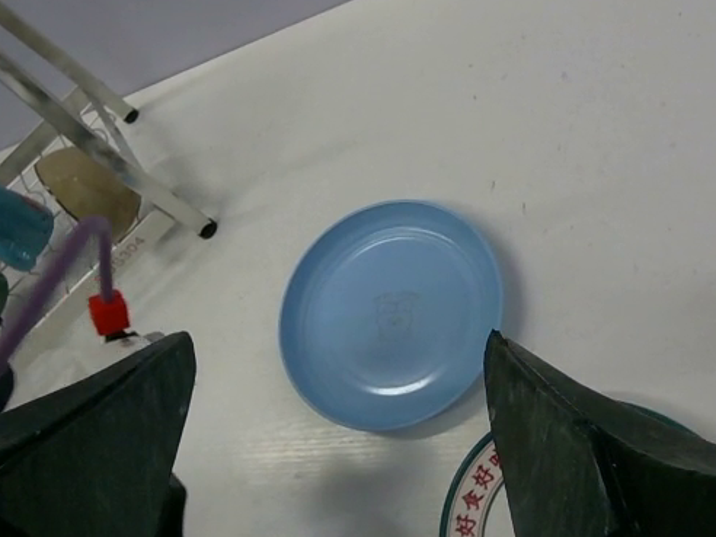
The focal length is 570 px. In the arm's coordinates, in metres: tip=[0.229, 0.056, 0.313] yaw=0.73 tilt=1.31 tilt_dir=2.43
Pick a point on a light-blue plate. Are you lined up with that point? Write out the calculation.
Light-blue plate: pixel (392, 309)
Where the gripper would land if it went straight down: (541, 457)
Gap right in the picture ≈ -0.110 m
Gap up in the picture ≈ 0.127 m
Picture right, in the arm's axes = (cos(yaw), sin(yaw)) = (cos(0.73), sin(0.73)) = (0.745, 0.667)
Picture up, in the arm's axes = (-sin(yaw), cos(yaw)) = (-0.667, 0.745)
Move = gap right * picture right + gap up * picture up = -0.110 * (0.745, 0.667) + 0.127 * (-0.667, 0.745) = (-0.167, 0.021) m
New position = tip + move = (0.229, 0.056) + (-0.167, 0.021) = (0.062, 0.077) m
Length of the move = sqrt((-0.167)^2 + 0.021^2) = 0.168 m
Lined up (within 0.02 m)? 0.168 >= 0.02, so no
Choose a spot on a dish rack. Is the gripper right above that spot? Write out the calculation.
Dish rack: pixel (80, 127)
Where the gripper would land if it went straight down: (541, 457)
Gap right in the picture ≈ -0.330 m
Gap up in the picture ≈ 0.272 m
Picture right, in the arm's axes = (cos(yaw), sin(yaw)) = (cos(0.73), sin(0.73)) = (0.745, 0.667)
Picture up, in the arm's axes = (-sin(yaw), cos(yaw)) = (-0.667, 0.745)
Move = gap right * picture right + gap up * picture up = -0.330 * (0.745, 0.667) + 0.272 * (-0.667, 0.745) = (-0.427, -0.017) m
New position = tip + move = (0.229, 0.056) + (-0.427, -0.017) = (-0.198, 0.039) m
Length of the move = sqrt((-0.427)^2 + (-0.017)^2) = 0.427 m
Lined up (within 0.02 m)? 0.427 >= 0.02, so no
